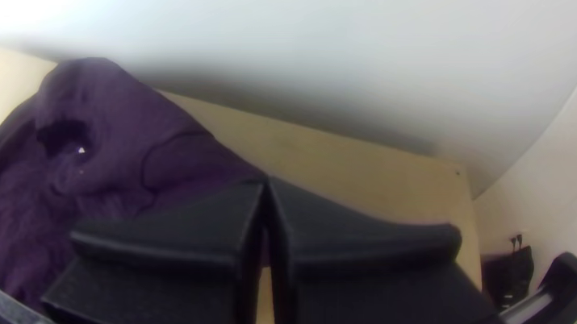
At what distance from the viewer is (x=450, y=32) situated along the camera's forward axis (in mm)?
341

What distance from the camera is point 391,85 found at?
441mm

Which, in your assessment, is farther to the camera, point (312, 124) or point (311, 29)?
point (312, 124)

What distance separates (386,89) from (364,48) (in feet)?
0.300

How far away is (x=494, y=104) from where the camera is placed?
42.9cm

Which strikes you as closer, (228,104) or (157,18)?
(157,18)

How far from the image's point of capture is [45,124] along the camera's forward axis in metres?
0.241

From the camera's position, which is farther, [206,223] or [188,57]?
[188,57]

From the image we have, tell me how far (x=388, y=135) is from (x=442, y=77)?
167 millimetres

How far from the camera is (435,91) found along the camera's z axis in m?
0.436

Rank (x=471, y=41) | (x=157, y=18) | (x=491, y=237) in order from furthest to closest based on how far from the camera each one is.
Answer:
(x=491, y=237) → (x=157, y=18) → (x=471, y=41)

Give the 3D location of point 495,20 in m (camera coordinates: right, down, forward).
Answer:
(0.334, -0.199, 0.301)

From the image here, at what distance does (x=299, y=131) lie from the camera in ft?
1.284

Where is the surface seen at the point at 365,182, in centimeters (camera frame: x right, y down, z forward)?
(10.3, 3.0, 36.2)

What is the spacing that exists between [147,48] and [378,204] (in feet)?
1.583

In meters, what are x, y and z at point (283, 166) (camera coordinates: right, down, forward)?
(-0.006, 0.006, 0.354)

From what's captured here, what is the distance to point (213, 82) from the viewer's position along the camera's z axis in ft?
1.628

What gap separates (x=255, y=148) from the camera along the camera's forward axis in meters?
0.362

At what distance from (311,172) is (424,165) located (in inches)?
7.37

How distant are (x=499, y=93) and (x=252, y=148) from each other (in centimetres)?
46.6

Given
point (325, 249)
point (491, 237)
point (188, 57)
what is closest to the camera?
point (325, 249)

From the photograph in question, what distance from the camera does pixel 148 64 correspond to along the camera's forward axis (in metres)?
0.480

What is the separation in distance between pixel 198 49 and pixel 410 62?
14.31 inches
